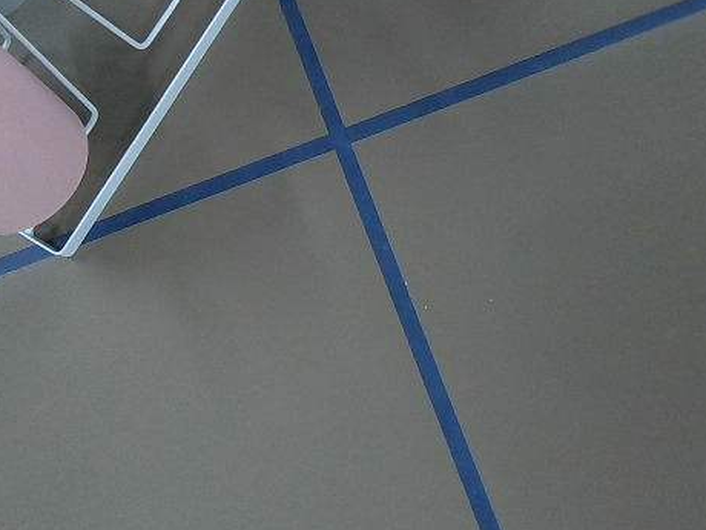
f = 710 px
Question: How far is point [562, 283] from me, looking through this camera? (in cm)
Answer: 39.7 cm

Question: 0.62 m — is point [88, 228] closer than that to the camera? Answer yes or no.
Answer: yes

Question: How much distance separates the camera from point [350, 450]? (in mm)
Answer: 392 mm

